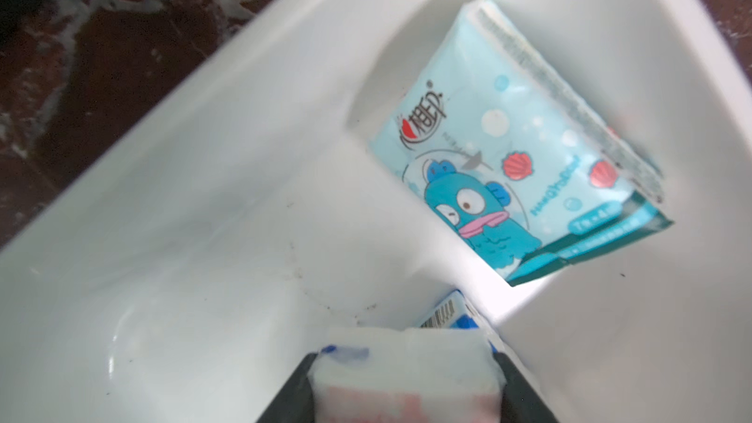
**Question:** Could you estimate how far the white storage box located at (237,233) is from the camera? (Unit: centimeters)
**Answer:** 13

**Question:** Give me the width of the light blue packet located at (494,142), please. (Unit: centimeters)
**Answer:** 7

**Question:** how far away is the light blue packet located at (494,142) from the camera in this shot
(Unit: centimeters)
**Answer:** 8

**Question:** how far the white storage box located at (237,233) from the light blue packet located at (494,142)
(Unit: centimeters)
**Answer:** 11

